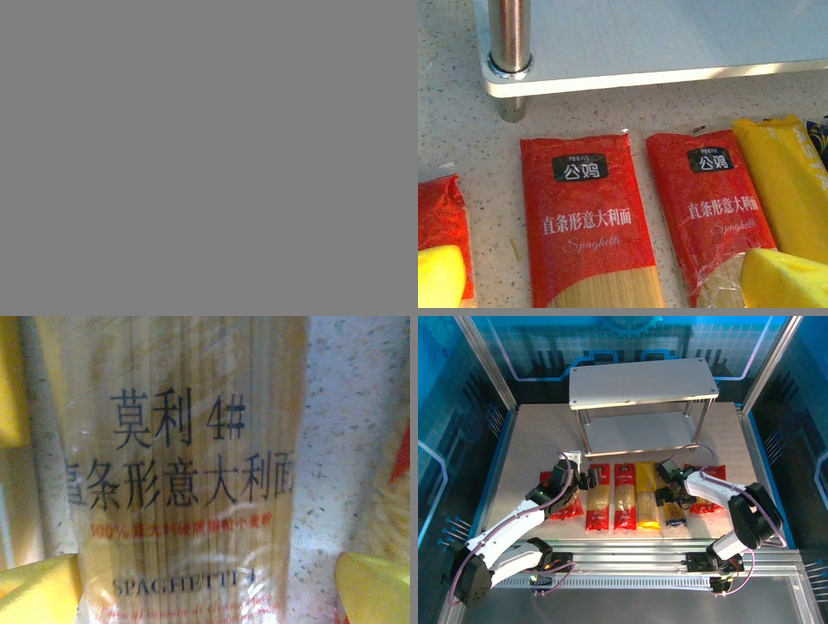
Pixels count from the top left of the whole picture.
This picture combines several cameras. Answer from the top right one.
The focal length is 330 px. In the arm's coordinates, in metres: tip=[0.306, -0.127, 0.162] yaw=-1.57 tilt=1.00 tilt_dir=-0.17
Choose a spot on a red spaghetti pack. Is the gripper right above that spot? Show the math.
Red spaghetti pack: at (590, 221)
Spot straight below the gripper: (550, 297)
Offset right in the picture ≈ 0.023 m
Offset up in the picture ≈ 0.047 m
Picture right, in the arm's axes = (cos(yaw), sin(yaw)) = (cos(-1.57), sin(-1.57)) = (0.001, -1.000)
Picture up, in the arm's axes = (-sin(yaw), cos(yaw)) = (1.000, 0.001)
Move = offset right · picture right + offset up · picture up = 0.023 · (0.001, -1.000) + 0.047 · (1.000, 0.001) = (0.047, -0.023) m
Target = tip + move = (0.306, -0.127) + (0.047, -0.023) = (0.353, -0.150) m
Distance to move = √(0.047² + (-0.023)²) = 0.052 m
Lined up (within 0.02 m)? 0.052 ≥ 0.02, so no
